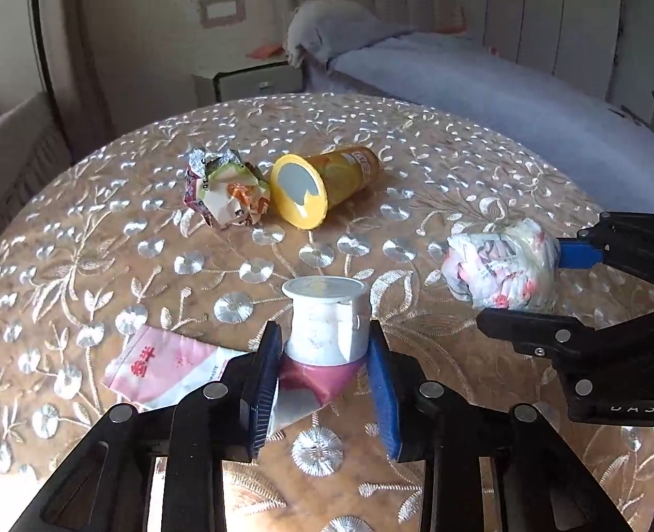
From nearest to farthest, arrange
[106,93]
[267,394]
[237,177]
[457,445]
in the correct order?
[457,445] → [267,394] → [237,177] → [106,93]

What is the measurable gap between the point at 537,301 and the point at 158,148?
0.434 meters

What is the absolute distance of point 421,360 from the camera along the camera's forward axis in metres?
0.161

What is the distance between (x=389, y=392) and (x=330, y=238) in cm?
16.1

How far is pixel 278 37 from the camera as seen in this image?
1475 mm

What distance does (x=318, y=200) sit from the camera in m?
0.211

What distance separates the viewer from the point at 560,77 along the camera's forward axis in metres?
2.070

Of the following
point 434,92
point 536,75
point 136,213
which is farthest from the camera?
point 536,75

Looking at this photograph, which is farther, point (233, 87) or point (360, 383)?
point (233, 87)

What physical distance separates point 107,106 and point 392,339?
1.753m

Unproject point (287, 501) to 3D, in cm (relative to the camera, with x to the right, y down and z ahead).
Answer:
(-1.6, 10.3, 11.0)

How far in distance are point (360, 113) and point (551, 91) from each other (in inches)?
48.32

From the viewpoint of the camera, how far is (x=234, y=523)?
0.100 meters

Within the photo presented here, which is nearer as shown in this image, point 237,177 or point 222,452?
point 222,452

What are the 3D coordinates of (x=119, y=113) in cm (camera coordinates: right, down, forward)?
(-107.2, -78.1, 125.2)

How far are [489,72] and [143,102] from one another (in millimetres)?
1684

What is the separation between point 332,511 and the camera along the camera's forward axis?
0.108 m

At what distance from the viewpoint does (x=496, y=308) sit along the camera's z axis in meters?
0.133

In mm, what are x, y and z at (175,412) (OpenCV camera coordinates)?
(-36, 36, 65)

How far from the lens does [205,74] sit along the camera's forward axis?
1260mm

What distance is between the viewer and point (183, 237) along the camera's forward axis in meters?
0.231

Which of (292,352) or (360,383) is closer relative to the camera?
(292,352)

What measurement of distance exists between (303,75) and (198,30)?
64.6cm
